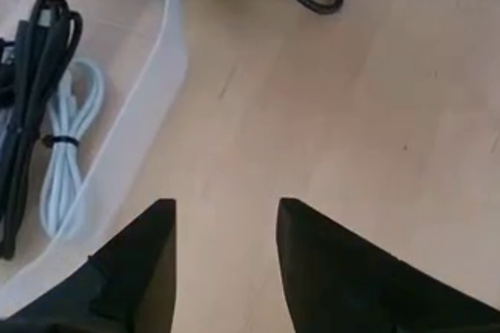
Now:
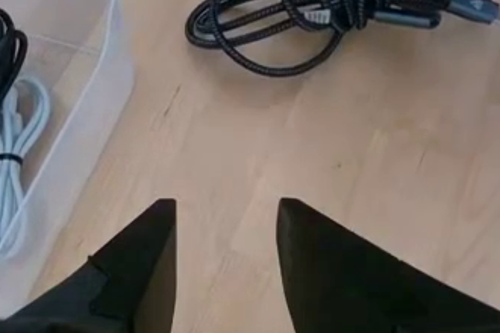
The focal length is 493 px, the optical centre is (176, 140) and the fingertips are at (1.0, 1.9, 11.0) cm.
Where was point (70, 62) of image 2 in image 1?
[123, 44]
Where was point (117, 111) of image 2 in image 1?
[172, 94]
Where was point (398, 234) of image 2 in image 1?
[468, 221]
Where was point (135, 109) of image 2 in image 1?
[190, 93]
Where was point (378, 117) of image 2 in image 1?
[445, 97]
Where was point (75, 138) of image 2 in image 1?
[129, 123]
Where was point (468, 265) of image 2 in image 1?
out of view
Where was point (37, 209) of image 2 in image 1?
[96, 192]
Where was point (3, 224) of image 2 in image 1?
[62, 207]
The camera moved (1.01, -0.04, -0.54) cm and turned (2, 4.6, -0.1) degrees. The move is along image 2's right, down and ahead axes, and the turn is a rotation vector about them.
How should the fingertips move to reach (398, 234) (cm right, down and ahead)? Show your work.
In image 1: (468, 221)
Lens distortion: small, but the parallax is too slight for a reliable depth
Depth ≈ 26.5 cm
Right of the camera = (x − centre x) × depth / focal length = (398 − 176) × 26.5 / 493 = 11.9 cm
Down from the camera = (y − centre y) × depth / focal length = (234 − 140) × 26.5 / 493 = 5.1 cm
From the fingertips = (right, down, depth) − fingertips = (11.9, 5.1, 26.5) − (1.0, 1.9, 11.0) = (10.9, 3.2, 15.5) cm
Between the fingers? no
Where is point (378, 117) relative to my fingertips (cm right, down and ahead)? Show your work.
In image 1: (445, 97)
Lens distortion: small, but the parallax is too slight for a reliable depth
Depth ≈ 29.7 cm
Right of the camera = (x − centre x) × depth / focal length = (378 − 176) × 29.7 / 493 = 12.2 cm
Down from the camera = (y − centre y) × depth / focal length = (117 − 140) × 29.7 / 493 = -1.4 cm
From the fingertips = (right, down, depth) − fingertips = (12.2, -1.4, 29.7) − (1.0, 1.9, 11.0) = (11.2, -3.3, 18.7) cm
Between the fingers? no
